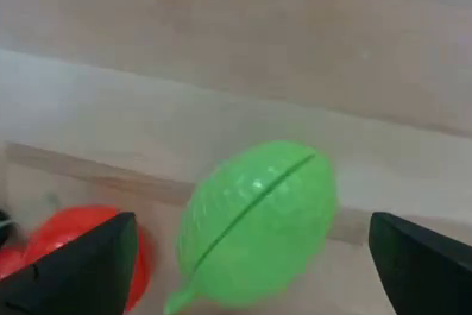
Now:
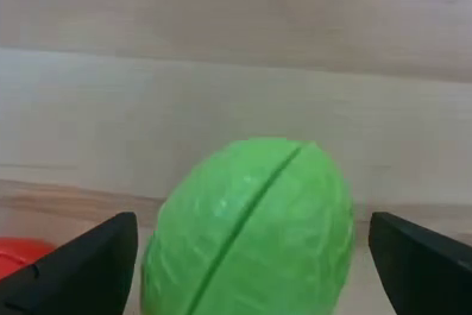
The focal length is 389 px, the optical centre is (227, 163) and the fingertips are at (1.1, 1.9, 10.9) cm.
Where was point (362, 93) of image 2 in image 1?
[360, 130]
